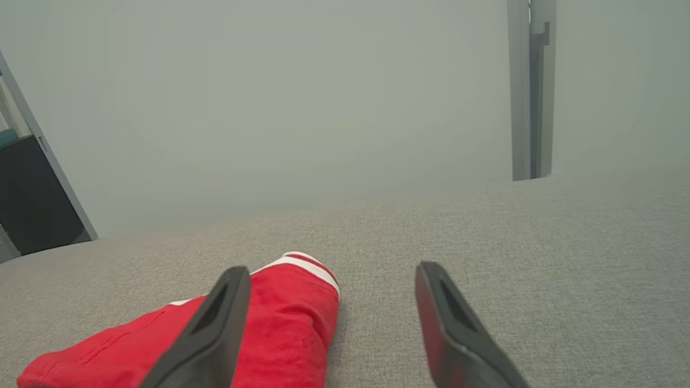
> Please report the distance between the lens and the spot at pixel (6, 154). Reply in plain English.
Maybe 1511 mm.
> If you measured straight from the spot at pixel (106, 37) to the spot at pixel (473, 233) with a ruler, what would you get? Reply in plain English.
767 mm
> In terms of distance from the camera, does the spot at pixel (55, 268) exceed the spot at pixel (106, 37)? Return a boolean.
False
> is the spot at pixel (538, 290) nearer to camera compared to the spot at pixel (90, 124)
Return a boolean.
True
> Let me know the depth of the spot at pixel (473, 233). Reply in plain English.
It's about 380 mm away.
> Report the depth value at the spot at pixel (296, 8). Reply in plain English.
That's 724 mm.
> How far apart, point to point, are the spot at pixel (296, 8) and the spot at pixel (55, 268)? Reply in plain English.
It's about 545 mm.
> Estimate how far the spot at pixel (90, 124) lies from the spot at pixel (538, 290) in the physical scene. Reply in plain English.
Roughly 911 mm.
